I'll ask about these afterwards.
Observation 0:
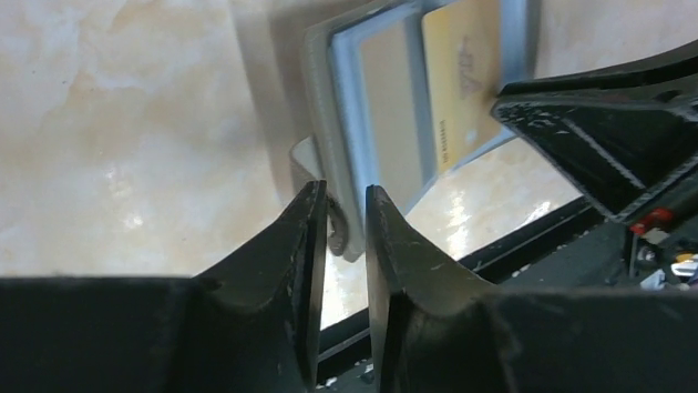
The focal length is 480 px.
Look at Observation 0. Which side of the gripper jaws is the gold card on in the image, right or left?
right
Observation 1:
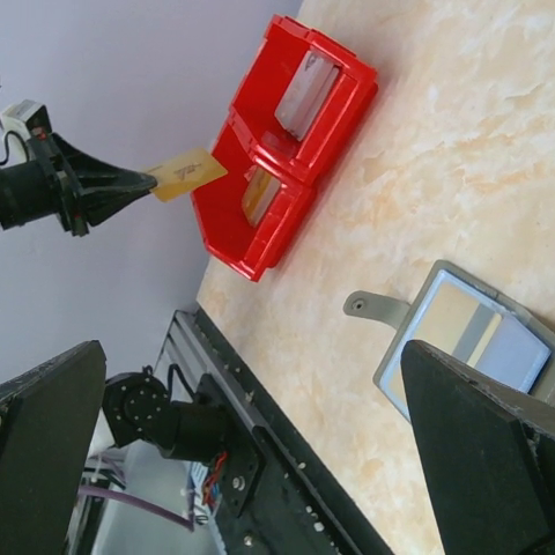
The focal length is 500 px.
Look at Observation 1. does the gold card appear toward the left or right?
left
